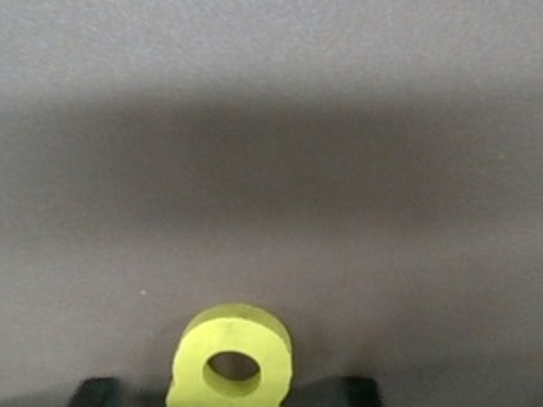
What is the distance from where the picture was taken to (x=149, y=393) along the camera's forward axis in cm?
15.5

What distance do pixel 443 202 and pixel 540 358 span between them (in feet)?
0.136

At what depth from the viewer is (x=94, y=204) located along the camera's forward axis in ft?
0.474

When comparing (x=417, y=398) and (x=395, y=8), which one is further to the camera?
(x=417, y=398)

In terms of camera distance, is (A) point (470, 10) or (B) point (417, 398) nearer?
(A) point (470, 10)

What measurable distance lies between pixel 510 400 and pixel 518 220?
4.0 centimetres

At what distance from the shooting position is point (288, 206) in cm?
14.6

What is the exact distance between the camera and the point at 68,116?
0.459 feet

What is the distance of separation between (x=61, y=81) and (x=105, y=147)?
0.016 meters

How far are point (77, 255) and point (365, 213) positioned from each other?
2.35 inches

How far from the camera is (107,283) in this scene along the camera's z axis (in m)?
0.149

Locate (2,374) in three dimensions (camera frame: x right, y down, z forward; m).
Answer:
(-0.057, 0.036, 0.153)

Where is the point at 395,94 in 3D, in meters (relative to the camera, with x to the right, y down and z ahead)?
(0.025, -0.022, 0.140)

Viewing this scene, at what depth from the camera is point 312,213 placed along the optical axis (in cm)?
14.6

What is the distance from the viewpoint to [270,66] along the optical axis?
0.138m

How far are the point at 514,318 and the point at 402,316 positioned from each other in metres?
0.024

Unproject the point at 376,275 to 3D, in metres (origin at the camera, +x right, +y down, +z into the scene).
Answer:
(0.022, 0.015, 0.150)

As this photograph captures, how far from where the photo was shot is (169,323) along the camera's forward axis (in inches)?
5.95

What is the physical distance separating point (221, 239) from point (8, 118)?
0.049m

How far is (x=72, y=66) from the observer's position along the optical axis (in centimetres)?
13.8
